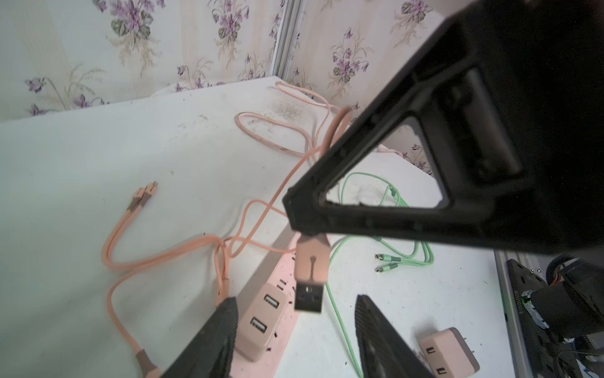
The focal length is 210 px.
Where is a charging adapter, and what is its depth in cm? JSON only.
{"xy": [256, 327], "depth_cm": 15.4}
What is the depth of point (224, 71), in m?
0.571
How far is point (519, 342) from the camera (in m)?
0.306
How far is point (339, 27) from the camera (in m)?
0.610
